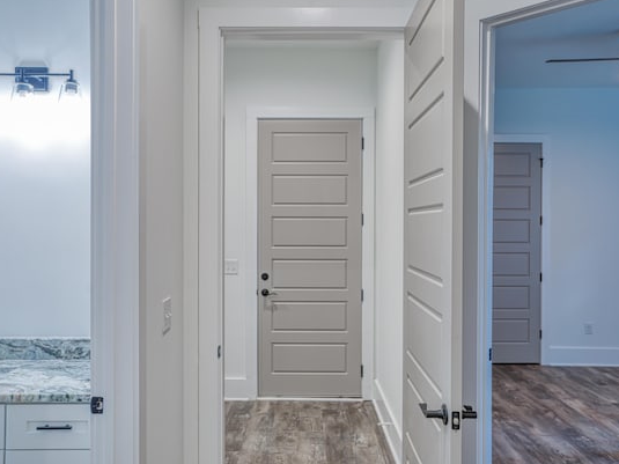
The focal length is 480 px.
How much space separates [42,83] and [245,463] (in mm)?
2338

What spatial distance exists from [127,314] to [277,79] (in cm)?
299

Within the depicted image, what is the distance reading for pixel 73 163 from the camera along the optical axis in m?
2.06

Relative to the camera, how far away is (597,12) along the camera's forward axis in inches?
122

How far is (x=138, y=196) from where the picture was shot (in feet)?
4.42

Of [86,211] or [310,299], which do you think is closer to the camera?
[86,211]

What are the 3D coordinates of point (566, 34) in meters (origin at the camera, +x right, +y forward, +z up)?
(1.84, 3.48, 1.42)

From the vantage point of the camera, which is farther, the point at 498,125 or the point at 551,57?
the point at 498,125

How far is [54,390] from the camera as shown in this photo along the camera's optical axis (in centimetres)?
164

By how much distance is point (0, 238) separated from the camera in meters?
2.03

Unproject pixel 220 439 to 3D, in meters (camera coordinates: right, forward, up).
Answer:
(-0.38, 2.01, -0.88)

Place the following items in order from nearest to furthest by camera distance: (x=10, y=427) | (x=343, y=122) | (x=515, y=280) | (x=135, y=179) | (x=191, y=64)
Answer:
1. (x=135, y=179)
2. (x=10, y=427)
3. (x=191, y=64)
4. (x=343, y=122)
5. (x=515, y=280)

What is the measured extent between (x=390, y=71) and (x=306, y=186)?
1167 mm

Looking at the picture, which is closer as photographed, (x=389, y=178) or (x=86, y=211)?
(x=86, y=211)

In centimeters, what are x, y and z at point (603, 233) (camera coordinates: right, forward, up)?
(304, 500, -1)

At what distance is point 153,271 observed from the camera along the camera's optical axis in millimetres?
1512

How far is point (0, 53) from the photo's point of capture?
2043 mm

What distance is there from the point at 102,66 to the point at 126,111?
13cm

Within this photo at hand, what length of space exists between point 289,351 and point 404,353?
2.15m

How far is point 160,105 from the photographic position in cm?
160

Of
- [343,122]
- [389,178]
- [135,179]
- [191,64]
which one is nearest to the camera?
[135,179]

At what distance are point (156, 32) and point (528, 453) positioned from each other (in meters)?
3.23

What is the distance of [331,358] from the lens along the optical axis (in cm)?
395
